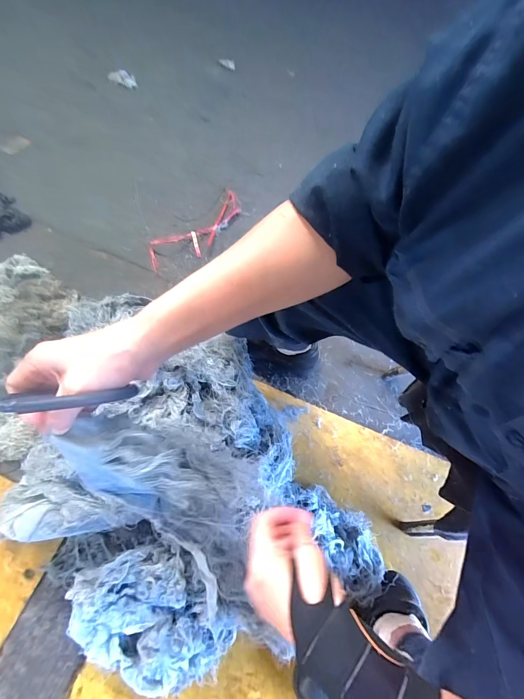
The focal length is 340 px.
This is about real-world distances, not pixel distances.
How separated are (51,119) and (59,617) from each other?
4.501 ft

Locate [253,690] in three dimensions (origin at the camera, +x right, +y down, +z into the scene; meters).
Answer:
(-0.015, 0.591, 0.582)

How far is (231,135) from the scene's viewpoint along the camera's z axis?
109.4 cm

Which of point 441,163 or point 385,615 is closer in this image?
point 441,163

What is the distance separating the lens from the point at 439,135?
0.654 feet

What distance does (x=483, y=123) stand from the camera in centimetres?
18.4

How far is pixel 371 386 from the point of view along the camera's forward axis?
801 mm

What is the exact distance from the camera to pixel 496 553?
13.61 inches

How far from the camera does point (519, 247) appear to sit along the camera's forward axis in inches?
7.31

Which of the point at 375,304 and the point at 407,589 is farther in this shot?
the point at 407,589

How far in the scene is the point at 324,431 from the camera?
0.76 m

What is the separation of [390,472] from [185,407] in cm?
46.6

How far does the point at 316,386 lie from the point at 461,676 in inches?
21.19

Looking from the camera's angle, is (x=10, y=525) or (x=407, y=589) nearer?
(x=10, y=525)

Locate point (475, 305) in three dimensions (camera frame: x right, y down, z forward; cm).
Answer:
(13.7, -2.8, 21.6)

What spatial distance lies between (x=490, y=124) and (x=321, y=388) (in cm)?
64.9

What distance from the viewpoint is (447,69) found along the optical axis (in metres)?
0.19

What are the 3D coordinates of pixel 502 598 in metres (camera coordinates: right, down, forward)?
(0.225, 0.234, 0.315)

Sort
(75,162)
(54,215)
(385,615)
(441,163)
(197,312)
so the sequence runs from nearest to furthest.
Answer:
1. (441,163)
2. (197,312)
3. (385,615)
4. (54,215)
5. (75,162)

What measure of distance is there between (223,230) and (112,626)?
35.07 inches

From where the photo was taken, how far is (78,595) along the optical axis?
20.32 inches

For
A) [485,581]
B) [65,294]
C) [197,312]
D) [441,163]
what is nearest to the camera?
[441,163]

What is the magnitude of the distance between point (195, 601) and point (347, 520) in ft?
1.02
